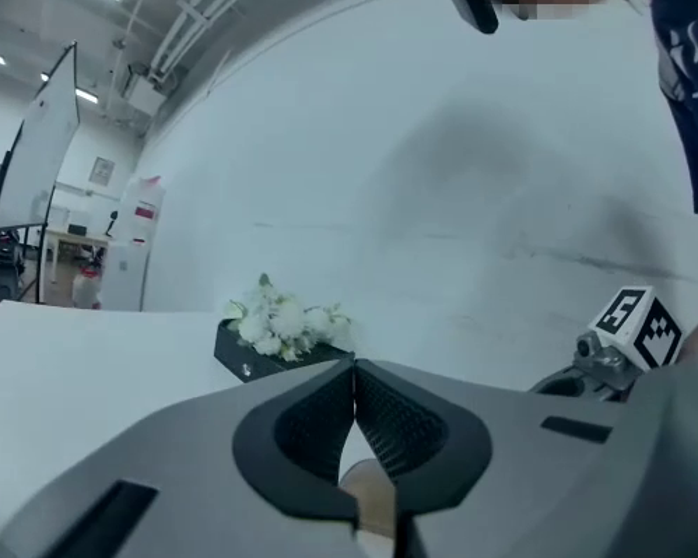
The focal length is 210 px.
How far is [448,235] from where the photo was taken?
1.093 feet

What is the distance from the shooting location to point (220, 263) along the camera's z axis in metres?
0.649

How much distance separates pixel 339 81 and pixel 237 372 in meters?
0.804

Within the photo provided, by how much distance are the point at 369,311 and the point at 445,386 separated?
0.318 meters

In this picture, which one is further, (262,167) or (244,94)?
(244,94)

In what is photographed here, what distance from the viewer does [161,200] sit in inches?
46.09

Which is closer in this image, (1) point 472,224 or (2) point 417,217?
(1) point 472,224

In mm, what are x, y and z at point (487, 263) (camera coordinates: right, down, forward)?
(221, -22, 301)

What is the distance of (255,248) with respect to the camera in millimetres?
563

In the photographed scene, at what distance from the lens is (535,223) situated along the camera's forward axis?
0.265 metres

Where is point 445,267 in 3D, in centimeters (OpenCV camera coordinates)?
(16.1, -1.7, 33.3)

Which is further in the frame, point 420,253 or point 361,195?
point 361,195

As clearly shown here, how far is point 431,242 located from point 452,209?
0.232 ft

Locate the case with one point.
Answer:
[371,492]

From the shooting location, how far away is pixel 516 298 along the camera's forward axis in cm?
27.7

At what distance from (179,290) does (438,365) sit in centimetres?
103.8

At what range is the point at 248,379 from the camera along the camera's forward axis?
33.1 cm

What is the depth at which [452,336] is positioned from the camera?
12.63 inches
